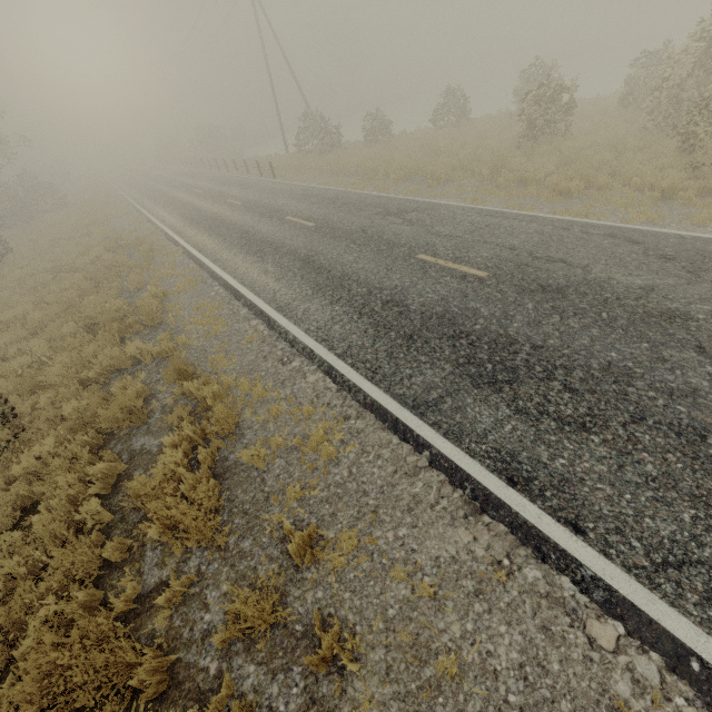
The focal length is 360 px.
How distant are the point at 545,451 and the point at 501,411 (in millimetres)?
722

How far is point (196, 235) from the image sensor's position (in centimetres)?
1489

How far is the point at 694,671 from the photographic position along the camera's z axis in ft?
8.46

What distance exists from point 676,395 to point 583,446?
1.37 metres

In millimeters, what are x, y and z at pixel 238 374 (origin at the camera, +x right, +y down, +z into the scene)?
(-2233, 349, 6773)

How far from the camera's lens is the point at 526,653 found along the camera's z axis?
290 cm

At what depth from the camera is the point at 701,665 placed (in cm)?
257

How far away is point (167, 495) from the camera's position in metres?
4.55

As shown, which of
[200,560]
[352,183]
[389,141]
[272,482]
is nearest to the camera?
[200,560]

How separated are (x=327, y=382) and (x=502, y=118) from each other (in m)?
24.2

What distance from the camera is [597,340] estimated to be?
5.15m

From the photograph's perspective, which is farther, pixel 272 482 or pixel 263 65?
pixel 263 65

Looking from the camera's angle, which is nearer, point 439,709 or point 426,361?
point 439,709

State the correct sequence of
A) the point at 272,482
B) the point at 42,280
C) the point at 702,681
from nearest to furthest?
the point at 702,681 < the point at 272,482 < the point at 42,280

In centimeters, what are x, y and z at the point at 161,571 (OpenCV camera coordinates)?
(-223, 247, 408)

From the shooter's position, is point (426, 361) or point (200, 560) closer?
point (200, 560)

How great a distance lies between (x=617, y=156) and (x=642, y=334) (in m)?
10.9

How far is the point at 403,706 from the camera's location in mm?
2797

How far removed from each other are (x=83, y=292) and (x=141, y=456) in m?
9.94

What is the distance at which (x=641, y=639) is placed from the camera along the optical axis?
279 centimetres

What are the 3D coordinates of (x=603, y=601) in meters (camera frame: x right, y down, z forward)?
(2.09, 2.07, 3.00)
